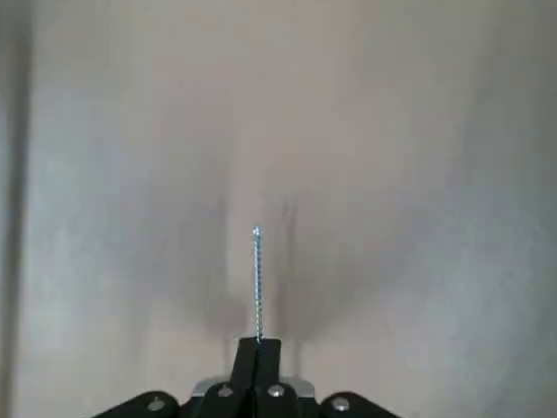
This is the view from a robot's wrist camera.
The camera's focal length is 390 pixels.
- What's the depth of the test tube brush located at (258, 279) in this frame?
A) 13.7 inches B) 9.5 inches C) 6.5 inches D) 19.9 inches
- C) 6.5 inches
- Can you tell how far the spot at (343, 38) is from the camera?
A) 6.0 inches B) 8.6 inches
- A) 6.0 inches
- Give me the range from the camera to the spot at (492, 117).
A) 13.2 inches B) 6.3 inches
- B) 6.3 inches
